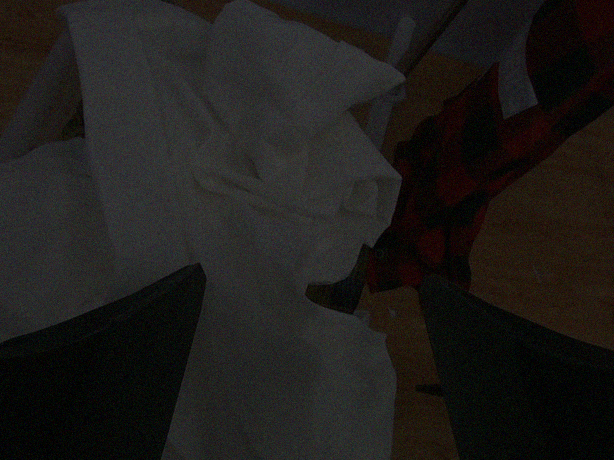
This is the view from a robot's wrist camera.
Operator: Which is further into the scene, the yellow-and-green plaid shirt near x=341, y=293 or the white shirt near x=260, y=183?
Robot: the yellow-and-green plaid shirt
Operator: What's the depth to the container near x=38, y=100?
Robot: approx. 291 millimetres
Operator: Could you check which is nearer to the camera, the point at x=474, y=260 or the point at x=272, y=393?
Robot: the point at x=272, y=393
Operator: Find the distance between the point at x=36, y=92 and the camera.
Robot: approx. 292 millimetres
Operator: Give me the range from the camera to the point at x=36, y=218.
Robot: approx. 205 millimetres
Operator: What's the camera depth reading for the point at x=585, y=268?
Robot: approx. 573 millimetres
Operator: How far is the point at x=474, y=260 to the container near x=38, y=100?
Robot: approx. 506 millimetres
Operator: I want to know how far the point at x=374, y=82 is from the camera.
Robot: approx. 239 millimetres
